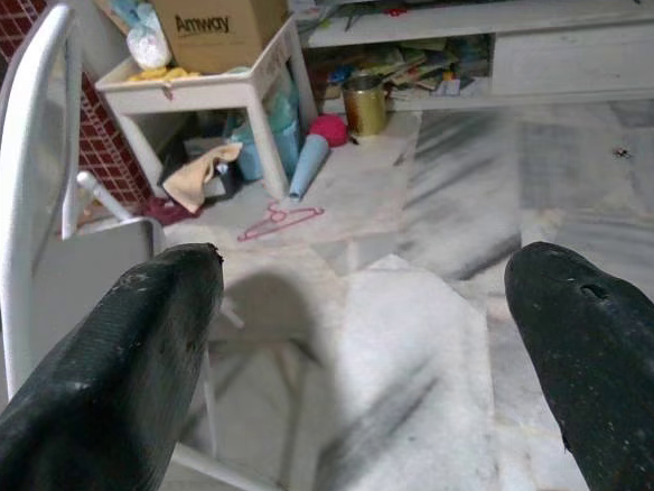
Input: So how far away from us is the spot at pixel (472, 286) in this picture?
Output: About 99.2 cm.
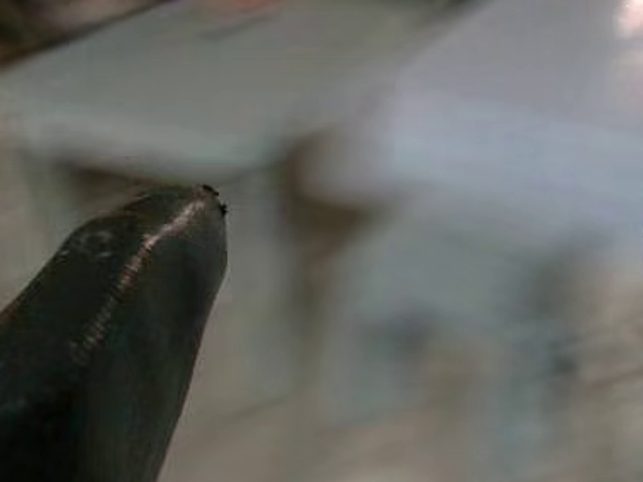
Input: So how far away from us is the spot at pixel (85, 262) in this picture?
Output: About 7.5 cm.
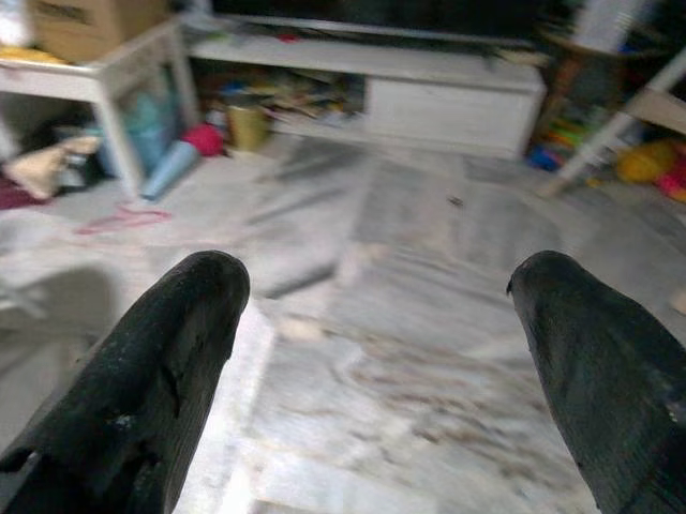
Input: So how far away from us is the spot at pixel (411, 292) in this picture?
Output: About 104.5 cm.
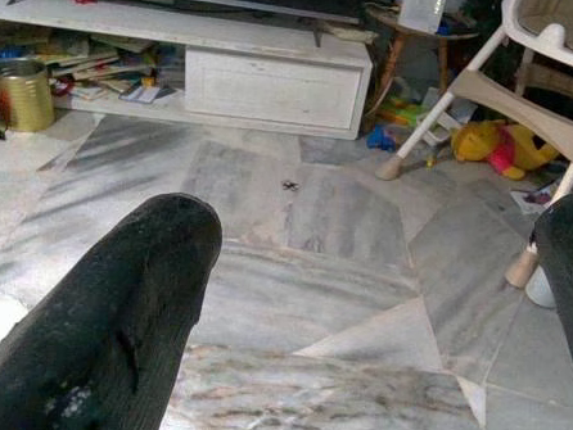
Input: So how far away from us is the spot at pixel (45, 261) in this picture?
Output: About 110.3 cm.
